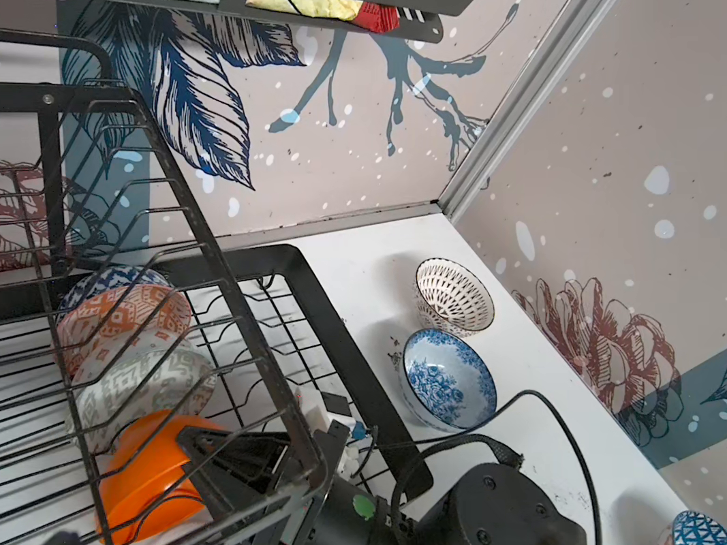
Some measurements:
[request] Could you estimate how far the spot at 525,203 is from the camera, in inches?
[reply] 32.3 in
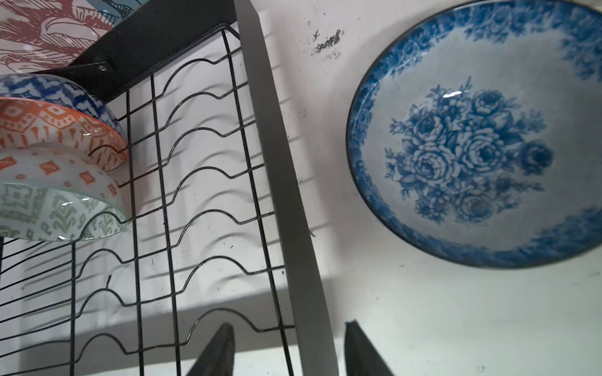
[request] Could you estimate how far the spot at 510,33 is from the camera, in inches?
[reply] 5.1 in
